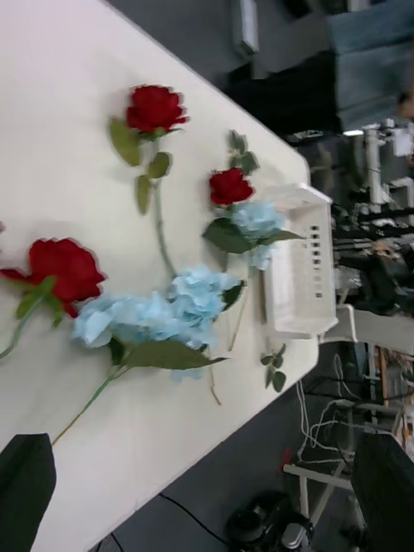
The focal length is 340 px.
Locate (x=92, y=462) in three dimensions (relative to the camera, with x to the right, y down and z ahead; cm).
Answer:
(-14.2, 23.6, 42.4)

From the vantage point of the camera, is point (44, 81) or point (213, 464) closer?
point (44, 81)

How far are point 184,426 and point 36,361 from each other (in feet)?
0.98

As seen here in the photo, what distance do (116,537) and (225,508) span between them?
854 mm

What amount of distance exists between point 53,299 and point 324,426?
12.328 ft

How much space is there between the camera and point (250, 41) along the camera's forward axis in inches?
94.25

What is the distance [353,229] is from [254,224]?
74.8 cm

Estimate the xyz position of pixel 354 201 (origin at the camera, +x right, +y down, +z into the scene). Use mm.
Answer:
(1690, -851, 3824)

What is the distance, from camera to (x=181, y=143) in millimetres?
608

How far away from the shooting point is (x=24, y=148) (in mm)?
373

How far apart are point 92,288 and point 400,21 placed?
4.834 ft

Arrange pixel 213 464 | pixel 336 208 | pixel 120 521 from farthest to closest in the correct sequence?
pixel 213 464 → pixel 336 208 → pixel 120 521

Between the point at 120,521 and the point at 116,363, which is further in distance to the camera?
the point at 120,521

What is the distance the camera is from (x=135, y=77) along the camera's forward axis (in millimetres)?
520

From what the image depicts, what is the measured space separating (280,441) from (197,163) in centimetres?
267.4

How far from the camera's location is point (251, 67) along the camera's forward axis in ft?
7.32

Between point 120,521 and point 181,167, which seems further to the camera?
point 181,167

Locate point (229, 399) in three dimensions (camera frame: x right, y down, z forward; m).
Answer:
(0.051, 0.256, 0.698)

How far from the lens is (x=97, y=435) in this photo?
432 mm

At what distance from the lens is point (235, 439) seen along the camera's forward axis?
85.87 inches

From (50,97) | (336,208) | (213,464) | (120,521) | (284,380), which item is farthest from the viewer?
(213,464)

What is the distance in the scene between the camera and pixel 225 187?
2.131 feet

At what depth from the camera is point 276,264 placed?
90.7 cm
